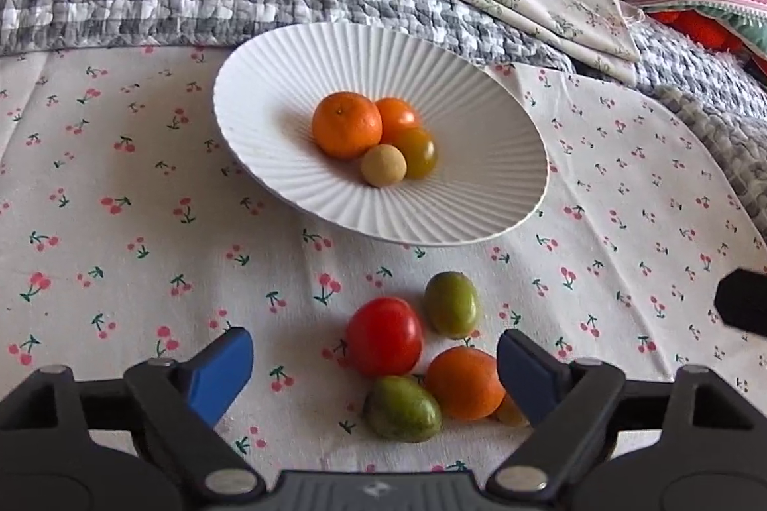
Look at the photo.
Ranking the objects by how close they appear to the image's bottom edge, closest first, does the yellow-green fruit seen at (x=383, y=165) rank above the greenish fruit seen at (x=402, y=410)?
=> No.
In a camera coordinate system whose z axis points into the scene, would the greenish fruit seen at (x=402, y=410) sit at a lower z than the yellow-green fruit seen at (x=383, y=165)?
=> Yes.
